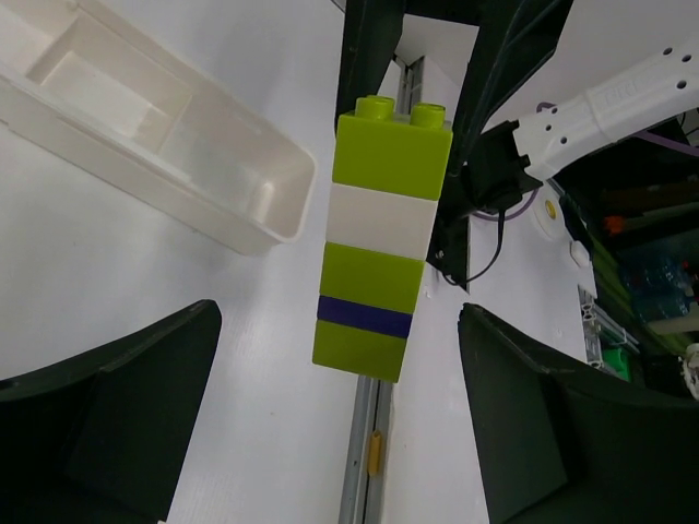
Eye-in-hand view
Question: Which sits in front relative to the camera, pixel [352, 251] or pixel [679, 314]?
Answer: Pixel [352, 251]

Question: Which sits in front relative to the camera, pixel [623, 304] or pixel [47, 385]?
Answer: Pixel [47, 385]

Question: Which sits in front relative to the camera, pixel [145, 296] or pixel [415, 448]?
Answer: Pixel [145, 296]

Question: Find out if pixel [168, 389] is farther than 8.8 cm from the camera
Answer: Yes

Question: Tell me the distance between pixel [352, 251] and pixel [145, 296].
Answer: 23.2 cm

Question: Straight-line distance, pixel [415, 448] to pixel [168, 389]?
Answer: 37.7 cm

